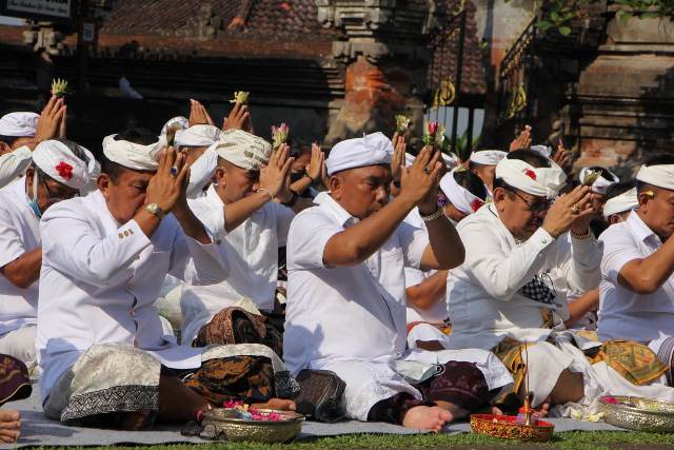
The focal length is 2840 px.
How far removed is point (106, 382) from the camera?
1212 cm

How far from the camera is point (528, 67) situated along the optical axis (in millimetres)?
32305

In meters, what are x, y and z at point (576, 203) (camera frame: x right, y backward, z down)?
(1.15, -13.68, -0.10)

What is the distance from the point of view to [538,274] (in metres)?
15.1

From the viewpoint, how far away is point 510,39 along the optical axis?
119ft

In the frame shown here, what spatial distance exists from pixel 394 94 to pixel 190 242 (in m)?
15.7

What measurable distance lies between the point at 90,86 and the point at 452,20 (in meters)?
5.83

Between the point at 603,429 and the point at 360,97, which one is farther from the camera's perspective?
the point at 360,97

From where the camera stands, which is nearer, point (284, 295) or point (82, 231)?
point (82, 231)

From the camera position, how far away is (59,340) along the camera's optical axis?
41.9 feet

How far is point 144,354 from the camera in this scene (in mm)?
12329

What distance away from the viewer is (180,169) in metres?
12.1

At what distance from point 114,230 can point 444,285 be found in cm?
422

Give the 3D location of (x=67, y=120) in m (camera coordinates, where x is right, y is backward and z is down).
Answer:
(-2.52, -26.62, -0.98)

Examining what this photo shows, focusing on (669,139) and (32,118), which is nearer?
(32,118)

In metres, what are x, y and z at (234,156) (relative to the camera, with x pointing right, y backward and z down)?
(-0.60, -16.72, -0.40)

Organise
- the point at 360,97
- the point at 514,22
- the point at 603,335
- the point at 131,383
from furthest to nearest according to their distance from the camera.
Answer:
the point at 514,22
the point at 360,97
the point at 603,335
the point at 131,383

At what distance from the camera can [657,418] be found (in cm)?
1380

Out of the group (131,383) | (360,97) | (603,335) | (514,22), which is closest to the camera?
(131,383)

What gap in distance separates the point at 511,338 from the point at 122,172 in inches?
112

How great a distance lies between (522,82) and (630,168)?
1958mm

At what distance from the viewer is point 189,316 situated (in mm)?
16400

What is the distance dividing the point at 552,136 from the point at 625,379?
1707 cm
